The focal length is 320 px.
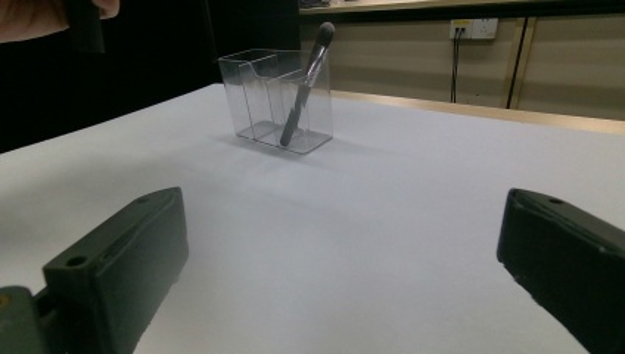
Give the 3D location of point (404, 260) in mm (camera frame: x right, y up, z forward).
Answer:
(62, -56, 213)

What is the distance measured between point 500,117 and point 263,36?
1042 millimetres

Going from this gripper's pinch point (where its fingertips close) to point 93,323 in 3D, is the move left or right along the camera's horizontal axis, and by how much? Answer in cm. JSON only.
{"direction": "left", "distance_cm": 4.7}

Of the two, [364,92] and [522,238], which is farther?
[364,92]

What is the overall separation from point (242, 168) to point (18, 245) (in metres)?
0.202

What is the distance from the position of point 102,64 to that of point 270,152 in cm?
72.6

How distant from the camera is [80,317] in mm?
56

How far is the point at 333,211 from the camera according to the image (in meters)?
0.266

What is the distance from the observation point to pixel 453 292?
0.187 m

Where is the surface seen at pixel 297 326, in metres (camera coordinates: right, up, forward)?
(-0.008, -0.084, 0.179)

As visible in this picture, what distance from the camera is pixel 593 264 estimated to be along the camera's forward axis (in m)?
0.061

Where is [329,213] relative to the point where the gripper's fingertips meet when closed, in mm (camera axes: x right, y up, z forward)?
(6, -24, 153)

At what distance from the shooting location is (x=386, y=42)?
1482mm

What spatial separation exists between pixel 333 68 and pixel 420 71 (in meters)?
0.463

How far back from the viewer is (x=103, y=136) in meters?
0.482

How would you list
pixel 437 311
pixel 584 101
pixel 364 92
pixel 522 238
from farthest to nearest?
pixel 364 92
pixel 584 101
pixel 437 311
pixel 522 238

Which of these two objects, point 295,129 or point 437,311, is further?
point 295,129

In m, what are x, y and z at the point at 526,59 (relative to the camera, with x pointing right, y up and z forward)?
(0.830, 0.450, 1.227)

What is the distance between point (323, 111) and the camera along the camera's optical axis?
0.365 meters

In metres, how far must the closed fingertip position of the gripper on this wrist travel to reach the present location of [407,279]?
0.115

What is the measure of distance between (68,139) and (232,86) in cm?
30.4

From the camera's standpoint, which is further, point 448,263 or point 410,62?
point 410,62

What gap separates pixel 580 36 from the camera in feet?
3.647

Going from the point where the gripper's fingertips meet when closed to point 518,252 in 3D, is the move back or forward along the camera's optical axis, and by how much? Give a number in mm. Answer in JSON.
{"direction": "back", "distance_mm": 34}

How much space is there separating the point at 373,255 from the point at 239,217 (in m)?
0.119

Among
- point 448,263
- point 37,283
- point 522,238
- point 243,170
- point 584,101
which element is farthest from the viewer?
point 584,101

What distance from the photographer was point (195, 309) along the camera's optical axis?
197 millimetres
